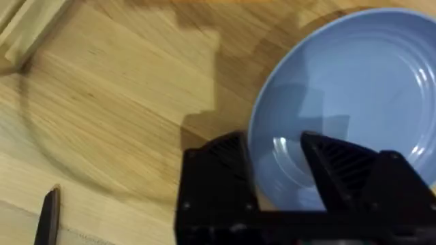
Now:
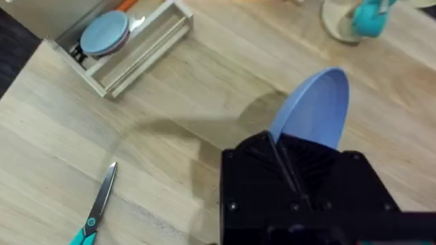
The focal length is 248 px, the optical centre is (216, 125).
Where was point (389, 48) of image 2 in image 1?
out of view
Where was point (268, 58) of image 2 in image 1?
out of view
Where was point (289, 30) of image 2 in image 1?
out of view
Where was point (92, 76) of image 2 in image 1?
out of view
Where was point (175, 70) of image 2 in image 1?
out of view
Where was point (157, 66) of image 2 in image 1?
out of view
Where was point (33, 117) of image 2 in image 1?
out of view
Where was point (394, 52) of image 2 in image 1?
out of view
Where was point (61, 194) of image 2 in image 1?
out of view
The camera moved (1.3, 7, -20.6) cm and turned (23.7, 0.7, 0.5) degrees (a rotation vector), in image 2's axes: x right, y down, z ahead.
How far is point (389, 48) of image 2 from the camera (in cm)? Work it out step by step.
Same point in image 1: out of view, so can't triangulate
Estimated depth ≈ 43.6 cm
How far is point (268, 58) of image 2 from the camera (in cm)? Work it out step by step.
Same point in image 1: out of view, so can't triangulate
Estimated depth ≈ 41.8 cm
